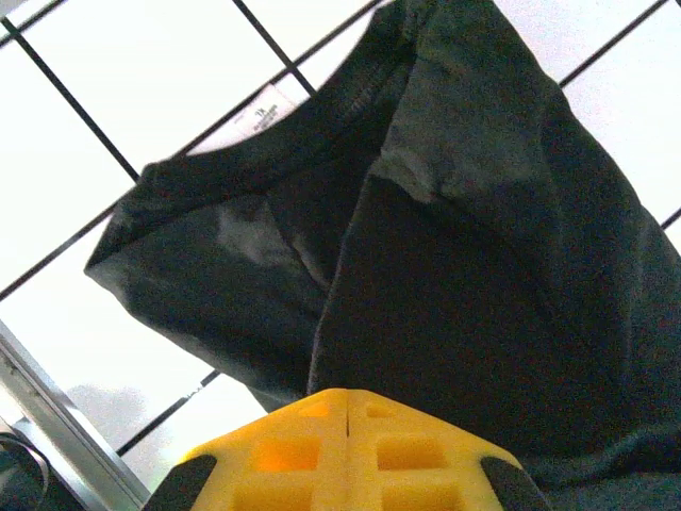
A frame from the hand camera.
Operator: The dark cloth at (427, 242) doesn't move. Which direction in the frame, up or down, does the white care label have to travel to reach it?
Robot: Down
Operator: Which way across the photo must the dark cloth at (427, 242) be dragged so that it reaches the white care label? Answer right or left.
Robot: Left
